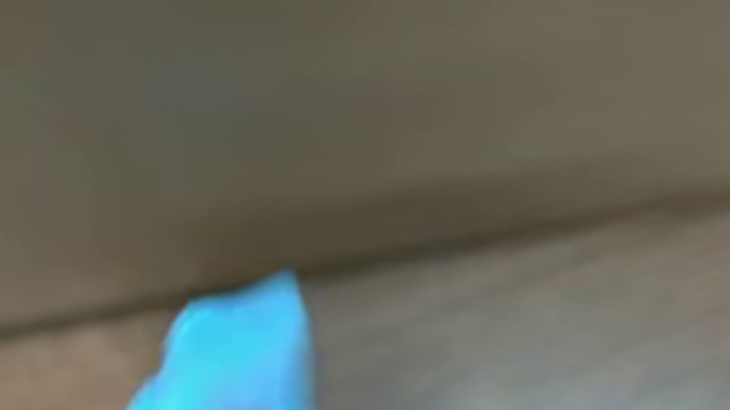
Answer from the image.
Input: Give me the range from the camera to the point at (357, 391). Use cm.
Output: 39.2 centimetres
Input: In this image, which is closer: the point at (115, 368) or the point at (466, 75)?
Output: The point at (466, 75)
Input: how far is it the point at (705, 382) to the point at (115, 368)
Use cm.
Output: 25.5 centimetres
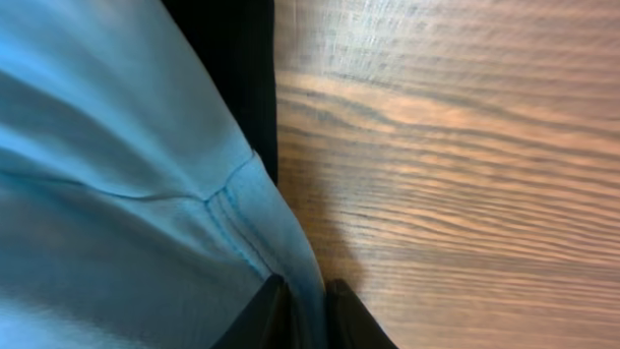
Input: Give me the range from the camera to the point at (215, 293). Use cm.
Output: 14.7 centimetres
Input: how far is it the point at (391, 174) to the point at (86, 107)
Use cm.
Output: 12.0 centimetres
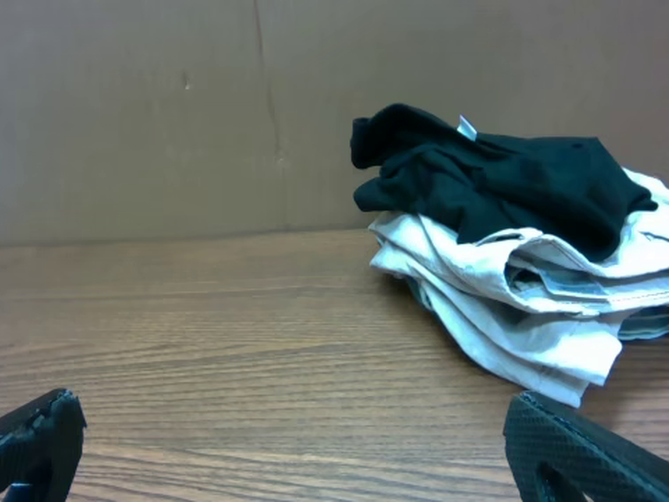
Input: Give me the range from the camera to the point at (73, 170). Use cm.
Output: 61.0 centimetres
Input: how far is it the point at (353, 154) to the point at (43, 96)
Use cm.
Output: 42.8 centimetres
